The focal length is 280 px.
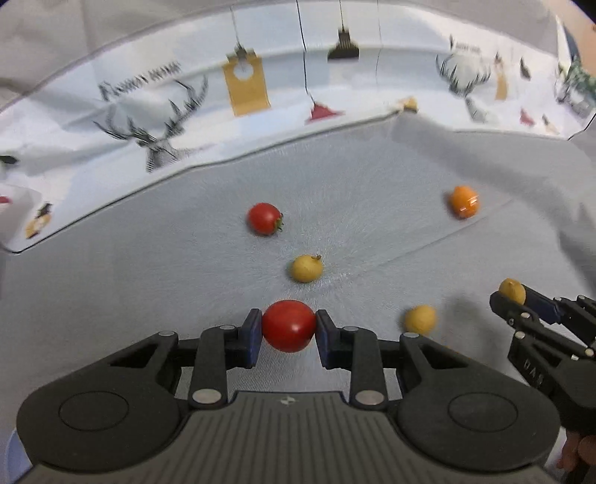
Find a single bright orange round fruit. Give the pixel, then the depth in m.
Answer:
[463,201], 0.276 m

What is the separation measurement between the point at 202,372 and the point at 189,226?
0.231 m

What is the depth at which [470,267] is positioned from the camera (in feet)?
0.808

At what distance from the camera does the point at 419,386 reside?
61 mm

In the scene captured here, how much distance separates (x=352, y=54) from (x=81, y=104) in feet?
1.403

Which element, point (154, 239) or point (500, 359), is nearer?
point (500, 359)

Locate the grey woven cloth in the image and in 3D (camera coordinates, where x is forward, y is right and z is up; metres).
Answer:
[149, 283], at (0.242, -0.136, -0.033)

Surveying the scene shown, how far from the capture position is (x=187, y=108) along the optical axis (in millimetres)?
360

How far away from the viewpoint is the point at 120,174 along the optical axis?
1.103 ft

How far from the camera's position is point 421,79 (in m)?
0.414

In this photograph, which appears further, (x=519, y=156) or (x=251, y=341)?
(x=519, y=156)

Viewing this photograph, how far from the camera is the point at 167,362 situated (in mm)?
76

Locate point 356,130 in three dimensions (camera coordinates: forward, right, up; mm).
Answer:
(352, 92, 164)

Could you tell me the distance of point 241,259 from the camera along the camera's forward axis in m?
0.257

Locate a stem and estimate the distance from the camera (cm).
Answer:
(317, 257), 23.6 cm

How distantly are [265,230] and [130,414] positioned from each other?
0.224 meters

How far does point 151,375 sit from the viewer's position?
0.065 metres

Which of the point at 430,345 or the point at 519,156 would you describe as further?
the point at 519,156

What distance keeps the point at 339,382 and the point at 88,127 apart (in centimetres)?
46.3

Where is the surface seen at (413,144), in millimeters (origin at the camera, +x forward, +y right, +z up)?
(343, 173, 147)
